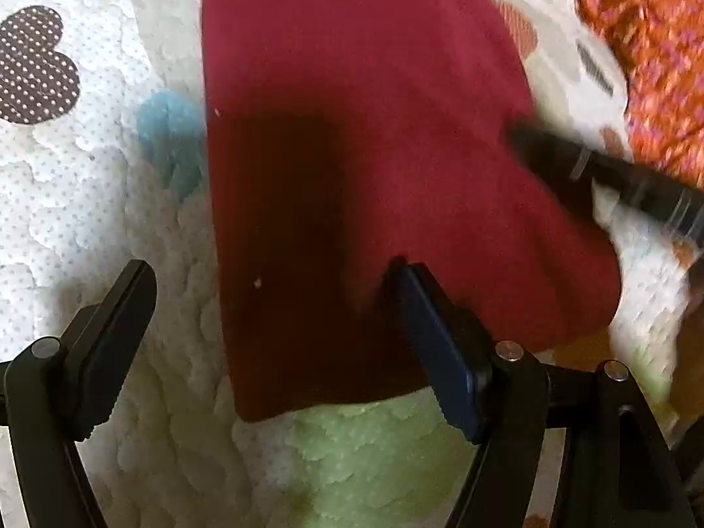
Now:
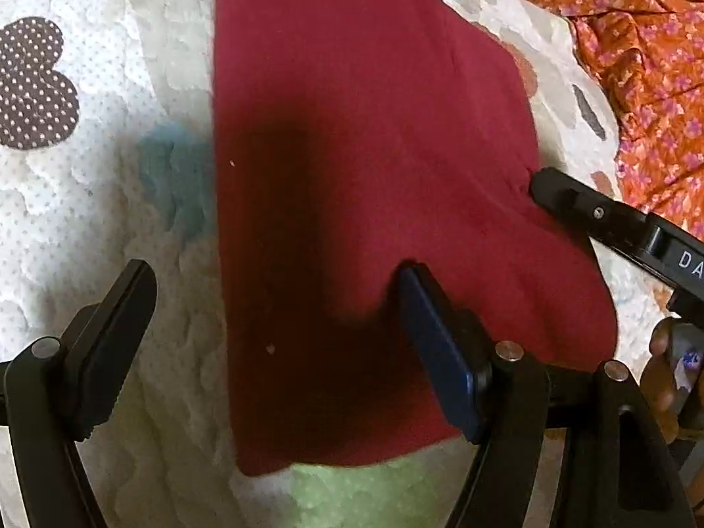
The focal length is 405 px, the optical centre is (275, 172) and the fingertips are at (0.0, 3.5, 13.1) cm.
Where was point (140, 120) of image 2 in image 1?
[137, 90]
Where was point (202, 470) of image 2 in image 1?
[204, 419]
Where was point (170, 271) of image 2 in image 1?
[169, 226]
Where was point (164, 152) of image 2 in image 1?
[161, 116]
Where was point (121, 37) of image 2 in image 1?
[118, 16]
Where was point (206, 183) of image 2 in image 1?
[200, 143]
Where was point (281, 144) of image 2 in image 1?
[271, 109]
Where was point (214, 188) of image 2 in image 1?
[210, 146]
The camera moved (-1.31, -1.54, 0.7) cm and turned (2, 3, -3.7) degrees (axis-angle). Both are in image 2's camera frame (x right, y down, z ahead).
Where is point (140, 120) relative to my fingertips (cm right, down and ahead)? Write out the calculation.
In image 1: (137, 90)
Lens distortion: too large to triangulate
Estimated depth ≈ 18.9 cm
Right of the camera ≈ -6.6 cm
Down from the camera ≈ -2.6 cm
From the fingertips = (right, down, depth) - fingertips = (-6.6, -2.6, 18.9) - (0.0, 3.5, 13.1) = (-6.6, -6.1, 5.8) cm
Would the fingertips close on that exact spot? no
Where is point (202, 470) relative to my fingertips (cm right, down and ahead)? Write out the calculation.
In image 1: (204, 419)
Lens distortion: large, but it has little effect on this depth
Without the rotation = (204, 419) rotated by (-2, -3, 3.7) degrees = (163, 436)
Parallax in x = 163 - 202 = -39 px
Pixels from centre = 163 - 275 = -112 px
Depth = (focal length · move right - pixels from centre · move ahead) / parallax = (405 · (-1.31) - (-112) · 0.7) / (-39) = (-530.55 - (-78.4)) / (-39) = -452.15 / (-39) = 11.6 cm
Right of the camera ≈ -2.7 cm
Down from the camera ≈ 10.8 cm
From the fingertips = (right, down, depth) - fingertips = (-2.7, 10.8, 11.6) - (0.0, 3.5, 13.1) = (-2.7, 7.3, -1.5) cm
Would the fingertips close on that exact spot? no
